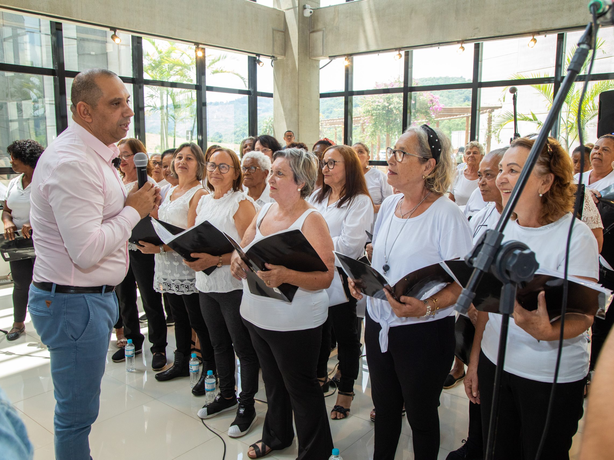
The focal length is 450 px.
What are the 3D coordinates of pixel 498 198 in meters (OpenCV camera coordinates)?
(1.06, -0.17, 2.49)

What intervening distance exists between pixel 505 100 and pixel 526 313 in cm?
747

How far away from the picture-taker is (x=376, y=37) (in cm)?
823

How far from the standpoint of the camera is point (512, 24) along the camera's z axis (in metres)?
7.05

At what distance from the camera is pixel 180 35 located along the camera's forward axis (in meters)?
7.38

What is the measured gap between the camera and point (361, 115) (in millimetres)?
9405

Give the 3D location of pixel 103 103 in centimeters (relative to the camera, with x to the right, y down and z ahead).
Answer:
(-85, -53, 187)

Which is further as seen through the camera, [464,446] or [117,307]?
[464,446]

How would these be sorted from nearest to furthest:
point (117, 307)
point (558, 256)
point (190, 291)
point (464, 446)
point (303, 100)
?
point (558, 256), point (117, 307), point (464, 446), point (190, 291), point (303, 100)

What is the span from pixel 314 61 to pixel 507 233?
8.13 meters

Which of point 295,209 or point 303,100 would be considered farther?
point 303,100

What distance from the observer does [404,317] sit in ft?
6.20

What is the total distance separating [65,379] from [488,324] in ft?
5.71

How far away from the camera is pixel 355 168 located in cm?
316

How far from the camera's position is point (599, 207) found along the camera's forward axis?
3427mm

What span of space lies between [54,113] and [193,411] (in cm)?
581

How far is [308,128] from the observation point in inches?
361

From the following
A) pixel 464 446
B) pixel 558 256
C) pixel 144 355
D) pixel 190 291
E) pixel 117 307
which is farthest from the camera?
pixel 144 355

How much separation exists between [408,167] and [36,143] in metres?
3.65

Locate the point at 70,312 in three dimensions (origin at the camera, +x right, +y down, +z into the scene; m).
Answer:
(-0.96, 0.33, 1.81)

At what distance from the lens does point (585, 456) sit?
0.55 meters

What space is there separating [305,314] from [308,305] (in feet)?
0.15

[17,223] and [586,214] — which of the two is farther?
[17,223]
